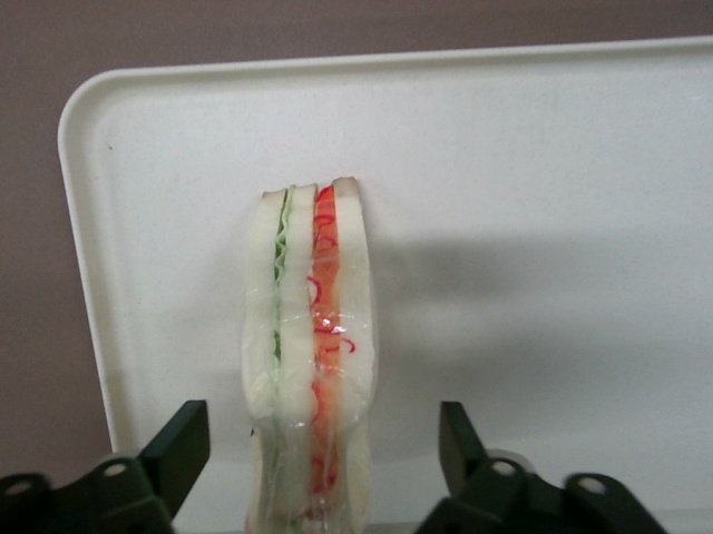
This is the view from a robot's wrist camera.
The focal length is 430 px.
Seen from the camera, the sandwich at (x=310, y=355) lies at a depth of 15.3 centimeters.
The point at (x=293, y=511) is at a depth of 14.0 centimeters.
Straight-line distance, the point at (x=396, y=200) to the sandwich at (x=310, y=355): 9.3 centimeters.
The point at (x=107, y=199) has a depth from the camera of 20.9 centimeters.
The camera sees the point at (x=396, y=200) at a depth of 21.1 centimeters.
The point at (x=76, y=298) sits 22.2 centimeters from the camera.
